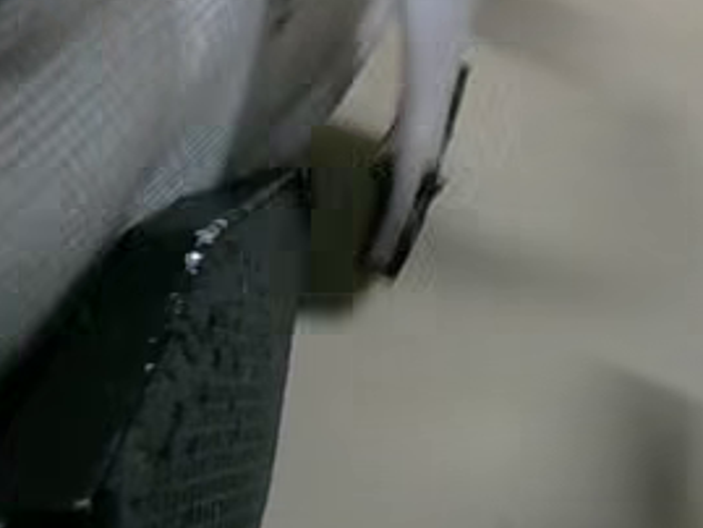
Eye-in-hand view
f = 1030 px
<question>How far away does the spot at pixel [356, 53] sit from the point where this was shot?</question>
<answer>107 mm</answer>
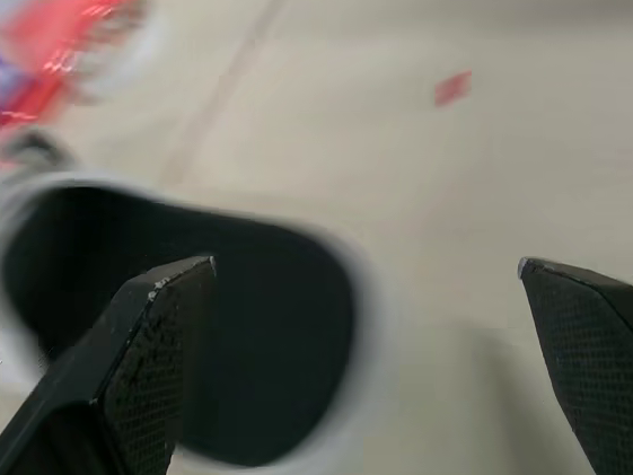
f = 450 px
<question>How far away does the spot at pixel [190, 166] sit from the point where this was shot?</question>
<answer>238 mm</answer>
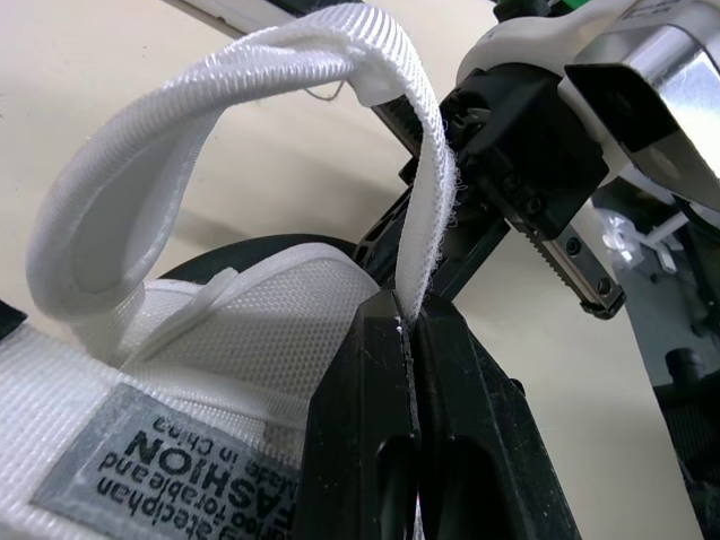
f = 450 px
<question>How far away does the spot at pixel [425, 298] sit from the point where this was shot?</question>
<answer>91 mm</answer>
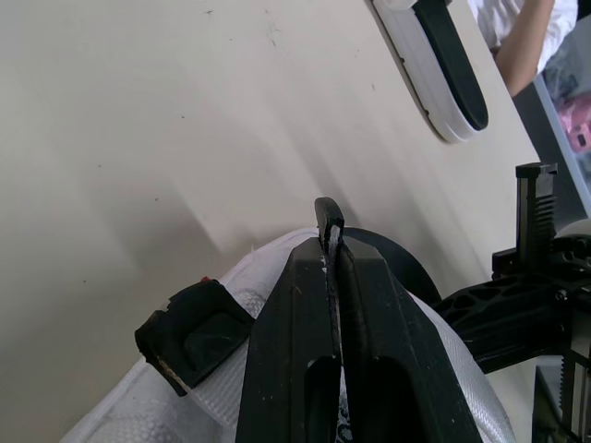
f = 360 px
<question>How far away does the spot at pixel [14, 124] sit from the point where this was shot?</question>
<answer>96 mm</answer>
